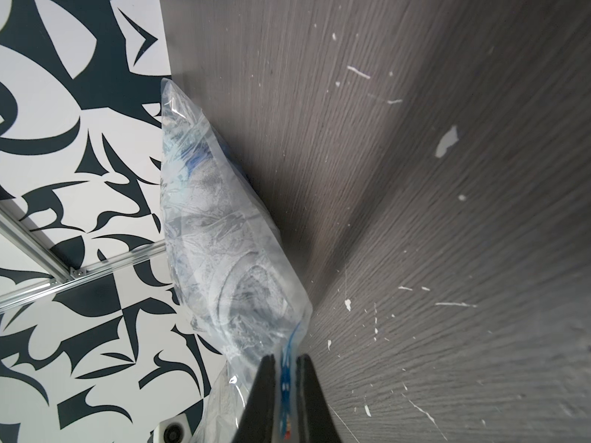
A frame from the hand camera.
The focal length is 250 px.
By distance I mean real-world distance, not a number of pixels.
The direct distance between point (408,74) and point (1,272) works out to 978 mm.
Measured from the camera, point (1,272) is 621 mm away.
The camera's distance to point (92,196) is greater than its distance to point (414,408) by 446 mm.
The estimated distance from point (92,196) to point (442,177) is 774 mm.
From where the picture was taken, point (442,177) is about 109 mm away.
